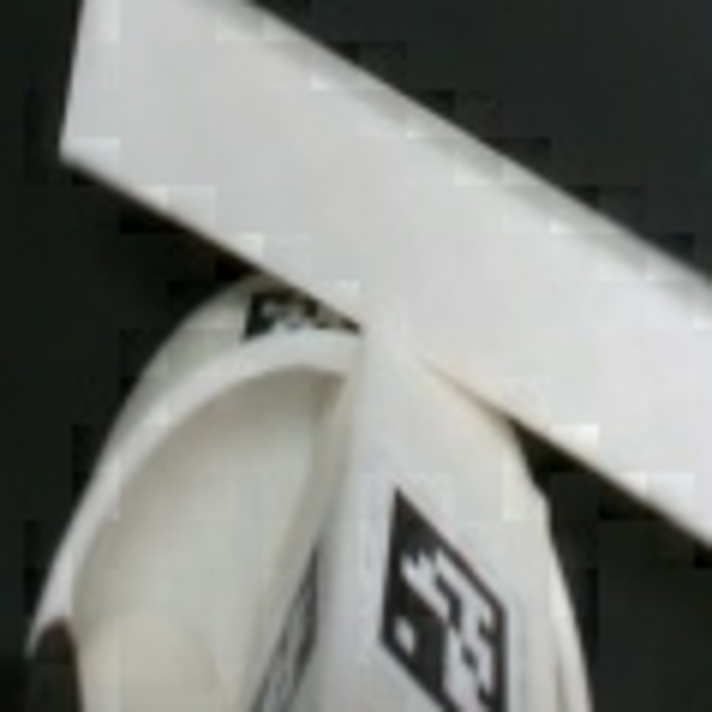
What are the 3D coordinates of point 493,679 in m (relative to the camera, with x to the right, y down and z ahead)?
(0.019, 0.024, 0.129)

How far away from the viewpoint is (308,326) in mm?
160

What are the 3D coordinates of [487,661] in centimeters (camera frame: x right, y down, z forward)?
(1.8, 2.3, 13.0)

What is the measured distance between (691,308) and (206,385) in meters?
0.08

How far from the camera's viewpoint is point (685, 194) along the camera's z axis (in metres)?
0.18

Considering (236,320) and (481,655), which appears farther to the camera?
(236,320)

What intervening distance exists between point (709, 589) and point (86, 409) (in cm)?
12.7

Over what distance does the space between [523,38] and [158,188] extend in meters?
0.07

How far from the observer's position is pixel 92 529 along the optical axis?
6.41 inches

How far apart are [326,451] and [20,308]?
0.07 metres

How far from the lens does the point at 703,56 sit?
17.9 centimetres

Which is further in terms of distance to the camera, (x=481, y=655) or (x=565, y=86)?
(x=565, y=86)

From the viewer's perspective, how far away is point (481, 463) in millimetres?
154

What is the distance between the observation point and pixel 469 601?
0.440ft

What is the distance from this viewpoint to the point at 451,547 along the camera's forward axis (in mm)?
138

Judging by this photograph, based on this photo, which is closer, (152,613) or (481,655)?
(481,655)

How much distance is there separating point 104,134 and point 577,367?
8.0 centimetres

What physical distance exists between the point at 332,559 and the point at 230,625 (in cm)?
6.7

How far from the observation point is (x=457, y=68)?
179 mm

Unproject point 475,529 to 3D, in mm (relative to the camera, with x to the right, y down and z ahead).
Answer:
(18, 15, 144)

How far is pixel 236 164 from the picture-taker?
151mm
